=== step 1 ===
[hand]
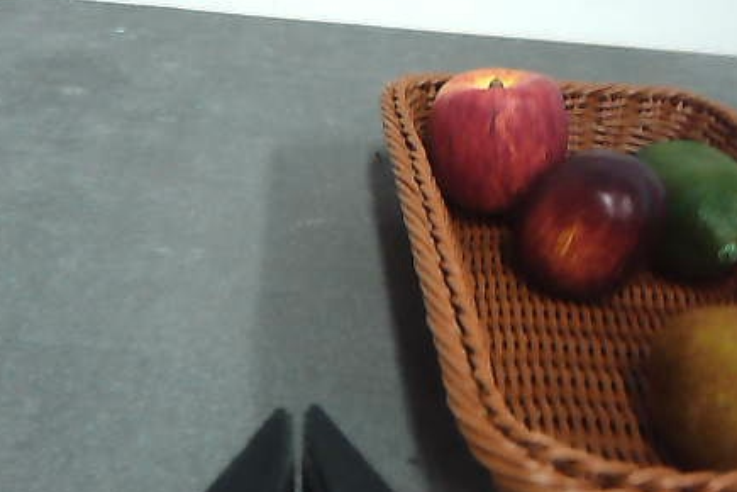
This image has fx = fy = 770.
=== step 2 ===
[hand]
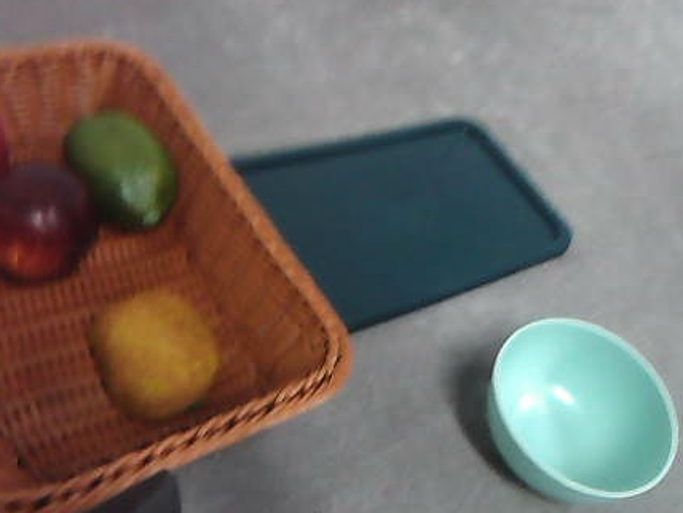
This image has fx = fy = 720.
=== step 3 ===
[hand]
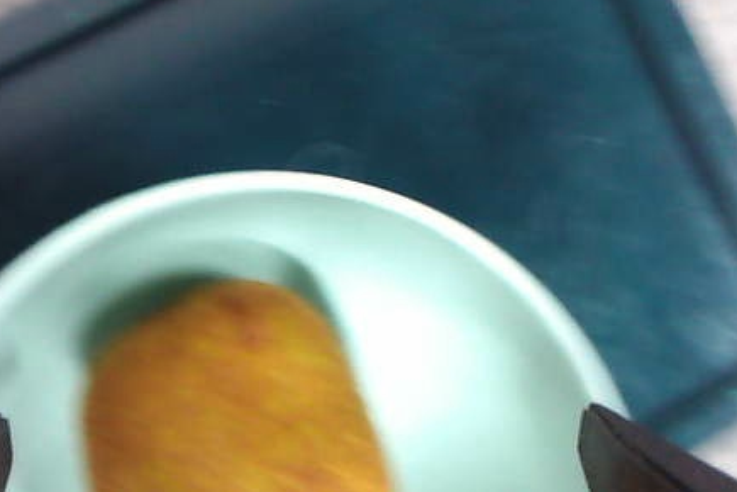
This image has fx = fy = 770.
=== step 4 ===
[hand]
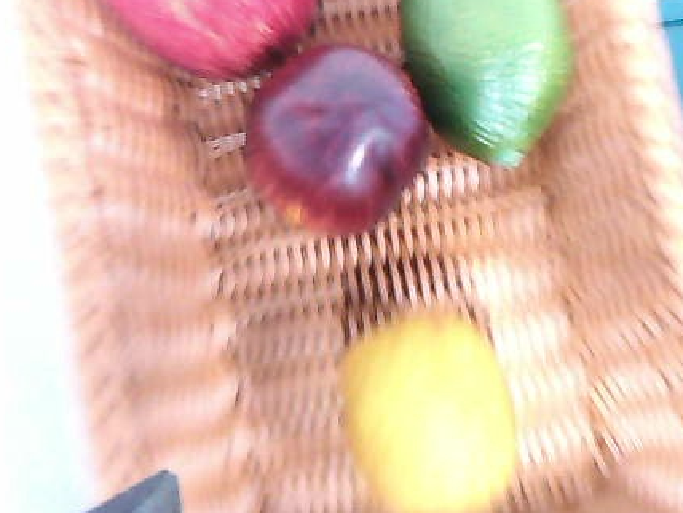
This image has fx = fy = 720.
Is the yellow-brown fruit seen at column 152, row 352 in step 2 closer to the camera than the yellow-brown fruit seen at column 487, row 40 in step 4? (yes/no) No.
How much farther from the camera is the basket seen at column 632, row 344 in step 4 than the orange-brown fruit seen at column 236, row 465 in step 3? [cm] 11.7cm.
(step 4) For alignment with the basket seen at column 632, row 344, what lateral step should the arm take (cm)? Right by 6.2cm.
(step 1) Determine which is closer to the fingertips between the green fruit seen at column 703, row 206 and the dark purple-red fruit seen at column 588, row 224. The dark purple-red fruit.
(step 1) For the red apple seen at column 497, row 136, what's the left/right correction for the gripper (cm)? Right by 9.2cm.
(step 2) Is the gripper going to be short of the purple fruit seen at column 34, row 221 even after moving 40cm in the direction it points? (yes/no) No.
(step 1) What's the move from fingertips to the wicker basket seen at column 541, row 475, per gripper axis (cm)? Right by 6.0cm, down by 5.2cm, forward by 5.8cm.
